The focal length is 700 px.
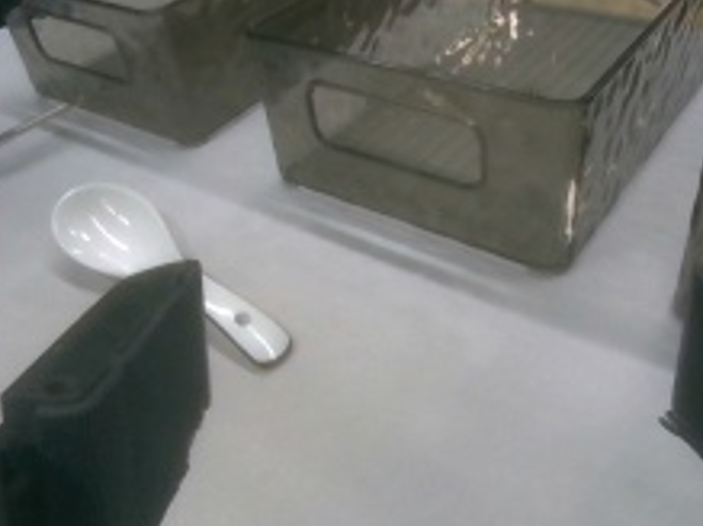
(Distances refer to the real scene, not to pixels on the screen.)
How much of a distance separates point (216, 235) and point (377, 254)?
0.249ft

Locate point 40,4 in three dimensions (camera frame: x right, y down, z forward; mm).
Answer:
(-169, -141, 384)

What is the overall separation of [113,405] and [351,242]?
23.8 centimetres

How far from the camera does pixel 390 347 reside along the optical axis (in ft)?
0.840

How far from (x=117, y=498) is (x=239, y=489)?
156 mm

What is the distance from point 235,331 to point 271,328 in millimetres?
13

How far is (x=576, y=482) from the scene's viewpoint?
207 mm

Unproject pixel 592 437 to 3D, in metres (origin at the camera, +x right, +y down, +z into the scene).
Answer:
(0.076, 0.055, 0.218)

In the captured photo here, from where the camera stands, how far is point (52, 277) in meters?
0.310

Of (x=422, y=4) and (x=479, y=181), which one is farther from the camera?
(x=422, y=4)

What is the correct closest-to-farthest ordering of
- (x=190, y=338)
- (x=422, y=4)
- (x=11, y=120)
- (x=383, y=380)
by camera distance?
(x=190, y=338)
(x=383, y=380)
(x=422, y=4)
(x=11, y=120)

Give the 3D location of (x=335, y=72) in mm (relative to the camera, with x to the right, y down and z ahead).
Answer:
(-6, -76, 278)

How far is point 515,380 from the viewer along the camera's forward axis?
0.239m

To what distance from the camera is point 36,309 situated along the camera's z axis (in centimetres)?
29.5

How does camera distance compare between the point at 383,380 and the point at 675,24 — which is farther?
the point at 675,24

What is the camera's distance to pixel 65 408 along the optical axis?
6.5 cm

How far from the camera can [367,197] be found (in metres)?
0.315

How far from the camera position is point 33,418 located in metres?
0.065

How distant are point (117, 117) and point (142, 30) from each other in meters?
0.078

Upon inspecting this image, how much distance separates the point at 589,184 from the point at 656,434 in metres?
0.094

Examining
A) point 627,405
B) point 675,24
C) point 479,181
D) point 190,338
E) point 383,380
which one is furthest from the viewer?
point 675,24

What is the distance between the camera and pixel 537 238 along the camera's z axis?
10.50 inches

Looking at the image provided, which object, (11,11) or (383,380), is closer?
(383,380)
